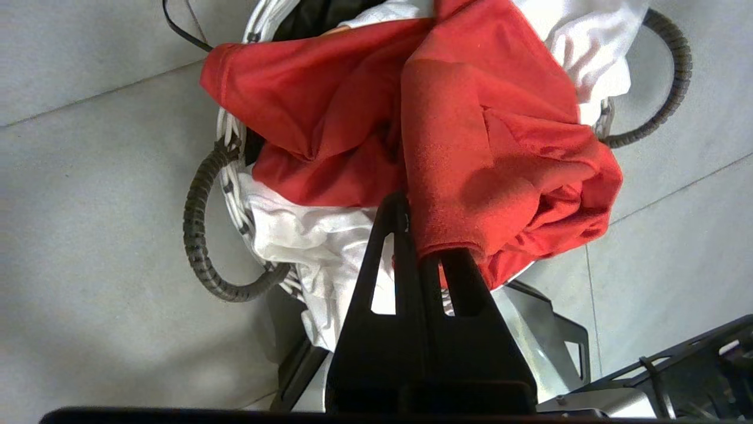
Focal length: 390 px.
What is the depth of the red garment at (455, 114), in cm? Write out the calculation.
Physical size ≈ 22.3 cm
Edge pixels: (298, 203), (553, 59)
Size in pixels = √((553 - 298)² + (203 - 59)²) = 293 px
Depth = focal length × physical size / size in pixels = 390 × 22.3 / 293 = 29.7 cm
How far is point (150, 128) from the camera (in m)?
0.568
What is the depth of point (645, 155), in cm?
89.6
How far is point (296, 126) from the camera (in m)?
0.295
